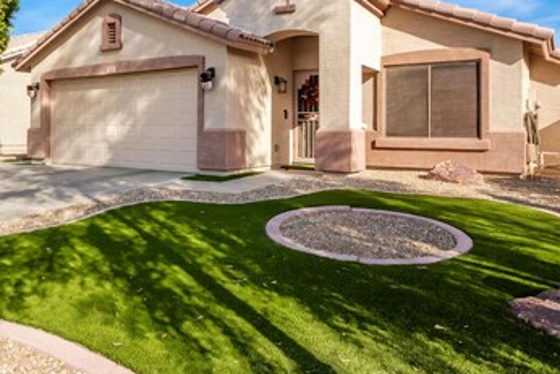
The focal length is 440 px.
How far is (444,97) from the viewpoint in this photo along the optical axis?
13.7 metres

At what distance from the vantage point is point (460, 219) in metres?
8.11

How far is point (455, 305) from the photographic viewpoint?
4.64 meters

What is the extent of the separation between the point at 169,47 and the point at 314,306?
33.8 ft

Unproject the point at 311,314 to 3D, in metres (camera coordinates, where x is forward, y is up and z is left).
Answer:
(4.30, -1.14, -0.26)

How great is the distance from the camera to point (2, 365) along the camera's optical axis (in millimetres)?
3276

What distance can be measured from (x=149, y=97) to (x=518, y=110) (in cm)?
1051

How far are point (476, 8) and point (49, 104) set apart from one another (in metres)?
14.3

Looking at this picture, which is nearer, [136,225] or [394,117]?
[136,225]

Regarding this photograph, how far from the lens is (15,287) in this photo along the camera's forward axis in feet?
15.0

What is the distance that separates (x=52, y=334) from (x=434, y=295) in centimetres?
363

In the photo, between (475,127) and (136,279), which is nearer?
(136,279)

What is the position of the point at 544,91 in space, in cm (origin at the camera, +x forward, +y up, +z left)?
(1495, 309, -813)

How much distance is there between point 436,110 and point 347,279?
10.1 meters

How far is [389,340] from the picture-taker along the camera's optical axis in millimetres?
3911

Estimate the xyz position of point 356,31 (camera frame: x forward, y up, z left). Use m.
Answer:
(12.79, 4.52, -2.17)

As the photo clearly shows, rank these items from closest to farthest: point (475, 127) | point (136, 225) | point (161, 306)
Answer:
1. point (161, 306)
2. point (136, 225)
3. point (475, 127)

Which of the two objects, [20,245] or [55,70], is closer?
[20,245]

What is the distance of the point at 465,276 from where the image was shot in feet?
17.8

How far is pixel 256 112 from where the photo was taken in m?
13.5

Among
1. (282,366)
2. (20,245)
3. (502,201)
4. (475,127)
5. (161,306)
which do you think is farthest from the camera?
(475,127)

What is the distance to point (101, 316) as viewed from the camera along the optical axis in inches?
160

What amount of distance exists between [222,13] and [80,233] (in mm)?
10369
